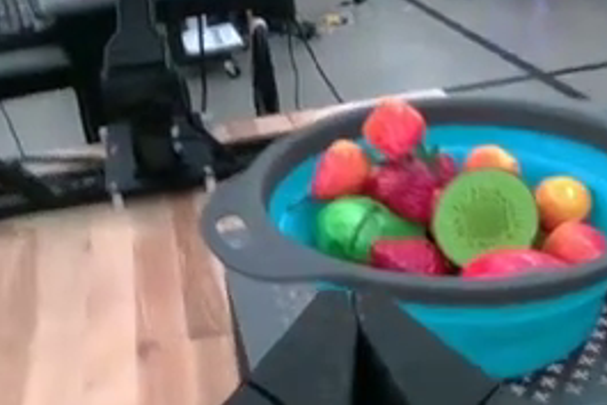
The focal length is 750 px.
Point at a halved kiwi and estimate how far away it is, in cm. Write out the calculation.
Position in the image: (486, 213)
Edge pixels: (431, 228), (532, 199)
Size in pixels = √((532 − 431)² + (228 − 199)²) = 105 px
Actual size ≈ 4.9 cm
Depth = focal length × actual size ÷ size in pixels = 750 × 4.9 ÷ 105 = 35.0 cm
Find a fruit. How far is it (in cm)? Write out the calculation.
Position in the image: (342, 168)
Edge pixels: (333, 198), (352, 142)
Size in pixels = √((352 − 333)² + (198 − 142)²) = 59 px
Actual size ≈ 3.2 cm
Depth = focal length × actual size ÷ size in pixels = 750 × 3.2 ÷ 59 = 40.7 cm
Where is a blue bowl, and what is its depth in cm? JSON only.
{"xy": [516, 323], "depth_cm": 30.0}
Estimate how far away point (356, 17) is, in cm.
481.6
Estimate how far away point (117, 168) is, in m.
0.873
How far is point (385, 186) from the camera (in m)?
0.387
